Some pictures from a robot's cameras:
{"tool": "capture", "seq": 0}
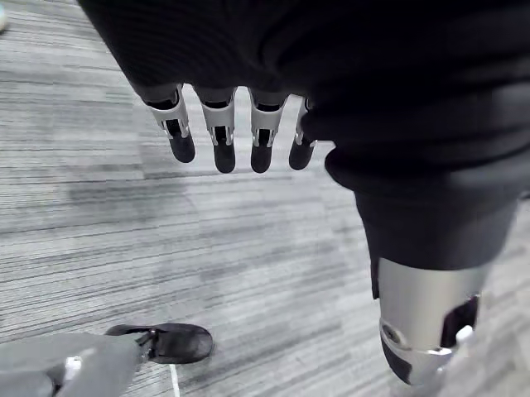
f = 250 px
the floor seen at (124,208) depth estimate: 52 cm
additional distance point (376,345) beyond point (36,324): 20 cm
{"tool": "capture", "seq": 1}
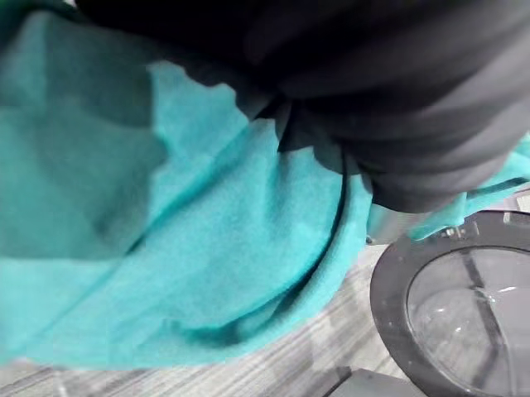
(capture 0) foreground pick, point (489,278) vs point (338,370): point (338,370)
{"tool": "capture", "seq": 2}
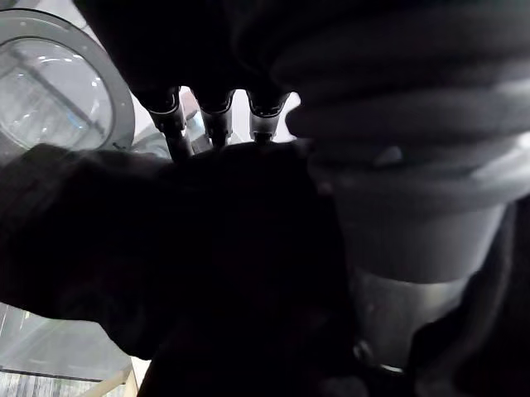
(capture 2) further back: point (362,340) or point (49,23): point (49,23)
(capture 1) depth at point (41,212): 7 cm
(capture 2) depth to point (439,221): 6 cm
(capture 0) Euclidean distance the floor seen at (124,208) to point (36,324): 24 cm
